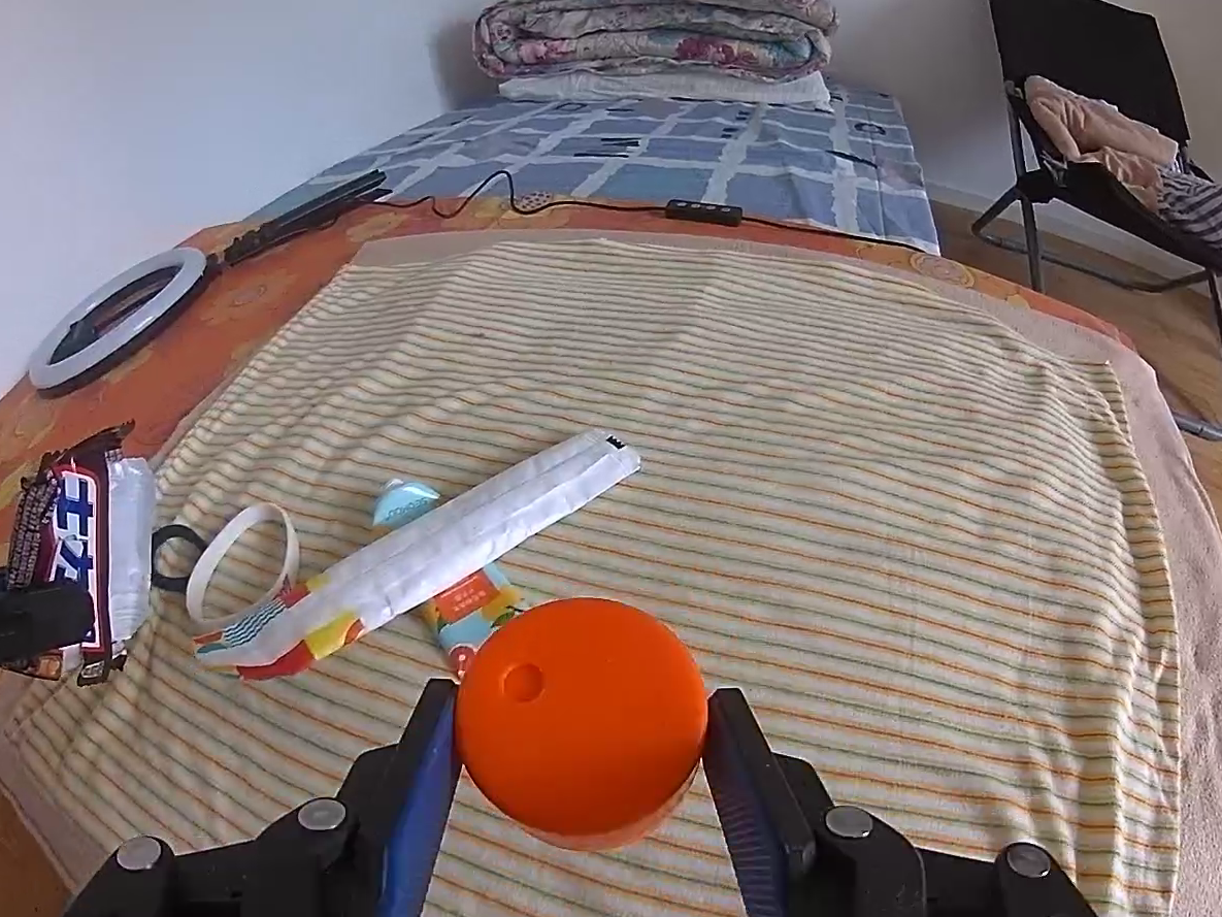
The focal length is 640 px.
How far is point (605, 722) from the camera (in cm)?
10.2
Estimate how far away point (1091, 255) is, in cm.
115.2
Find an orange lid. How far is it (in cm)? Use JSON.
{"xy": [581, 706], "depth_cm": 10.4}
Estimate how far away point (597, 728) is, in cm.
10.2
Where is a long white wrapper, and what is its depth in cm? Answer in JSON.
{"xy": [489, 519], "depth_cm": 25.2}
